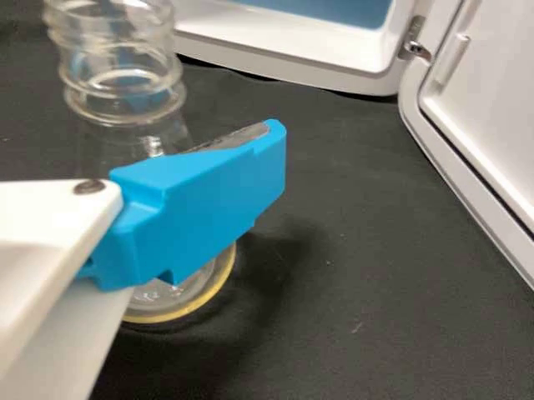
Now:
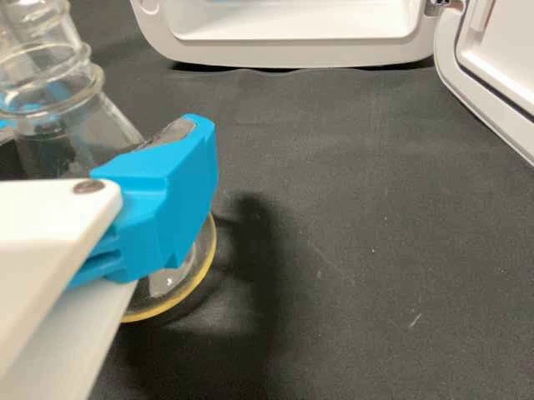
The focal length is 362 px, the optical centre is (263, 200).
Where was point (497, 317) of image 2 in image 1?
[423, 331]
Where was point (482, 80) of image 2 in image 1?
[437, 126]
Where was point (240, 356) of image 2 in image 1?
[200, 345]
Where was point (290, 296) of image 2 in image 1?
[251, 295]
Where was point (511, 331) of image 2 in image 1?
[432, 344]
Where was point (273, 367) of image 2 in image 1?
[230, 357]
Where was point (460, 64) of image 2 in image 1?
[420, 108]
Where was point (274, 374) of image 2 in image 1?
[230, 364]
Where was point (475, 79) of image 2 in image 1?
[431, 124]
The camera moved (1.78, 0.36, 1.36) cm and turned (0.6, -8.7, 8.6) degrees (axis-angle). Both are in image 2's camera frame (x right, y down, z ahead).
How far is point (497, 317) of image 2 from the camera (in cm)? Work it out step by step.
Match in image 1: (423, 331)
Lens distortion: small
Without the rotation = (423, 331) rotated by (-0.6, 8.7, -8.6) degrees = (515, 315)
Shift in x = 515 − 497 = 18 px
Pixels from centre = 515 − 263 = 252 px
Depth = (focal length × move right − pixels from centre × move ahead) ÷ shift = (362 × 1.78 − 252 × 1.36) ÷ 18 = (644.36 − 342.72) ÷ 18 = 301.64 ÷ 18 = 16.8 cm
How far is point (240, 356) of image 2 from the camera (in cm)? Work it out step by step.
Match in image 1: (200, 345)
Lens distortion: small
Without the rotation = (200, 345) rotated by (-0.6, 8.7, -8.6) degrees = (278, 352)
Shift in x = 278 − 240 = 38 px
Pixels from centre = 278 − 263 = 15 px
Depth = (focal length × move right − pixels from centre × move ahead) ÷ shift = (362 × 1.78 − 15 × 1.36) ÷ 38 = (644.36 − 20.4) ÷ 38 = 623.96 ÷ 38 = 16.4 cm
